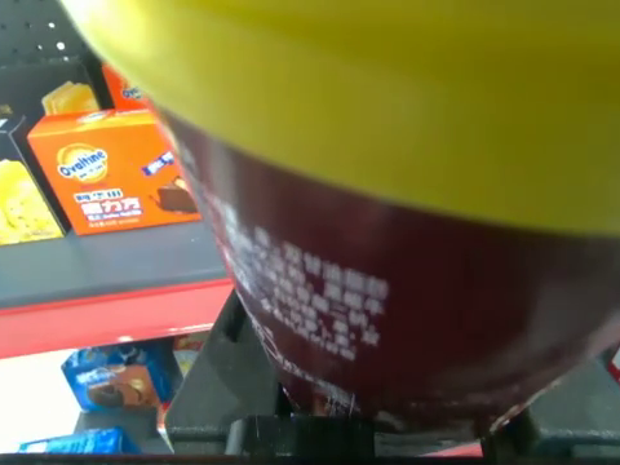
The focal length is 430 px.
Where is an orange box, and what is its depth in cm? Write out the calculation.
Pixel: (102, 150)
Edge pixels: (105, 111), (121, 229)
Size in the image = √((121 - 105)² + (229 - 111)²) = 119 px
Physical size ≈ 10.1 cm
Distance from the camera = focal length · physical size / size in the image = 430 · 10.1 / 119 = 36.5 cm
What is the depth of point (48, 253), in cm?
36.0
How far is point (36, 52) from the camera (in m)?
0.459
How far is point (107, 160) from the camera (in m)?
0.340
